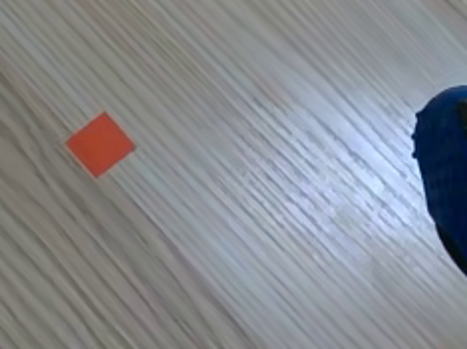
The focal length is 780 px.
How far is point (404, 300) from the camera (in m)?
0.304
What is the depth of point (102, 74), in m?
0.311
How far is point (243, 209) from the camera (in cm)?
30.4
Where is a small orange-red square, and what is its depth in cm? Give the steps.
Pixel: (98, 145)
Opposite edges: (80, 161), (120, 128)
Size in the image = √((120 - 80)² + (161 - 128)²) = 52 px
Physical size ≈ 2.0 cm
Distance = focal length × physical size / size in the image = 780 × 2.0 / 52 = 30.0 cm
